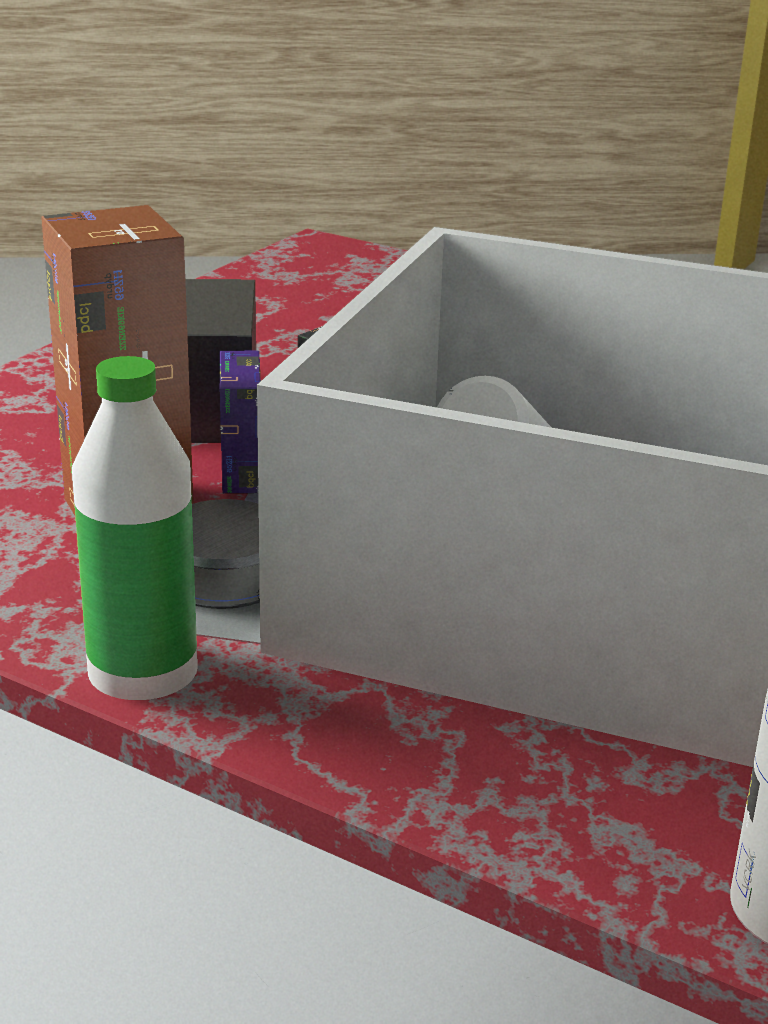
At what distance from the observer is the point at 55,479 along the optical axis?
1058mm

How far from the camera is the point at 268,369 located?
4.080 feet

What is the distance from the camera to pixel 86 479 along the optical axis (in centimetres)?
77.3

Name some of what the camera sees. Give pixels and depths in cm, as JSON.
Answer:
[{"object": "bottle", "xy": [135, 540], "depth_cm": 78.0}]

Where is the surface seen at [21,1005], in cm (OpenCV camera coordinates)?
(-37.3, 50.8, 153.9)

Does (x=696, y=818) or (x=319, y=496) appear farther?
(x=319, y=496)

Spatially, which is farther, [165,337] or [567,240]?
[567,240]

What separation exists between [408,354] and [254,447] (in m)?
0.124

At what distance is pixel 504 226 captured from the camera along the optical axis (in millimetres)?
3669

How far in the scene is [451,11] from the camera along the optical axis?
11.197ft

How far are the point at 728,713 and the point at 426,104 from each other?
2.927 m

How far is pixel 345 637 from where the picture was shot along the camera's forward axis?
0.846 metres

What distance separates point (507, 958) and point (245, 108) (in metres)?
2.379

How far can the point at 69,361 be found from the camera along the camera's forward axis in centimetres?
93.8

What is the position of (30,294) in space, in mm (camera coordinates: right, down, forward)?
(-796, -490, 3364)

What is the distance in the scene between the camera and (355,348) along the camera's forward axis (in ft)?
2.951

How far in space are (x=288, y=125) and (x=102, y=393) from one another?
286.5 cm

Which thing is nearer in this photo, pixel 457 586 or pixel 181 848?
pixel 457 586
